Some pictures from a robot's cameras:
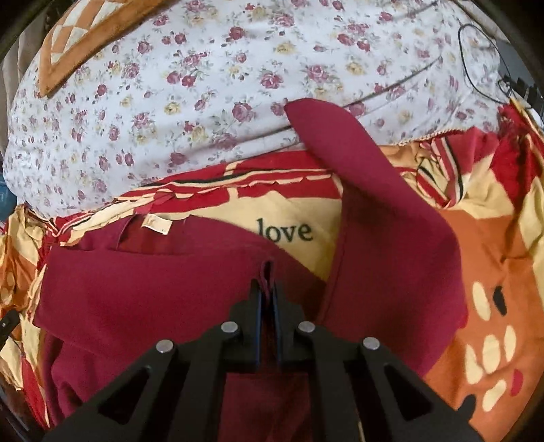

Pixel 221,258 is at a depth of 16.6 cm.
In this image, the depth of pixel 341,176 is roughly 21.5 cm.
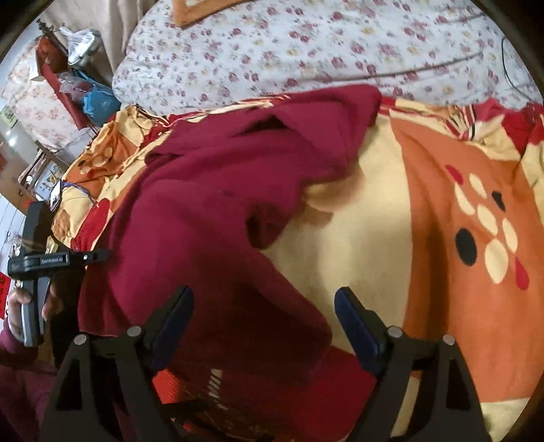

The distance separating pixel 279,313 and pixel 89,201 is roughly 65.9 cm.
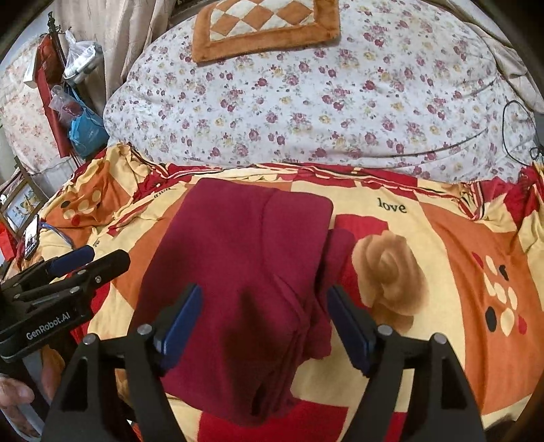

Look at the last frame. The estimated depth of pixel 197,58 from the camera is 40.2 cm.
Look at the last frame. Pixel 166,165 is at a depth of 56.0 cm.
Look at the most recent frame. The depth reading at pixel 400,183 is 35.0 cm.
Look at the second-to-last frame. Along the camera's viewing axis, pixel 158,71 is 51.7 cm out.
